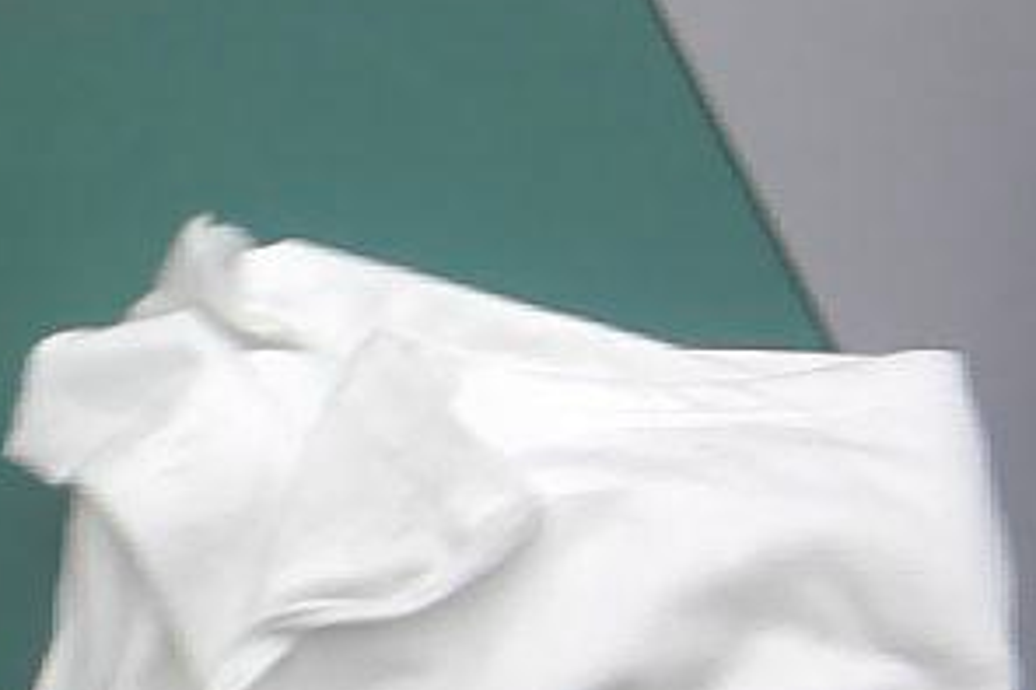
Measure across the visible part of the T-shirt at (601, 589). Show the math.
Actual span ~ 26.7 cm
Edge pixels: (61, 553), (1014, 618)
Span in pixels = sqrt((1014 - 61)**2 + (618 - 553)**2) = 955 px
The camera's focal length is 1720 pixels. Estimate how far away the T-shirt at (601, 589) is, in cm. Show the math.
Depth = focal length * actual span / span in pixels = 1720 * 26.7 / 955 = 48.1 cm
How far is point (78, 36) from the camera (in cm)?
59.7
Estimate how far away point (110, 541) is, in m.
0.49
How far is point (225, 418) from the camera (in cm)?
49.1
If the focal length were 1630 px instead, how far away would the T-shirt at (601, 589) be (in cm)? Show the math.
Depth = focal length * actual span / span in pixels = 1630 * 26.7 / 955 = 45.6 cm
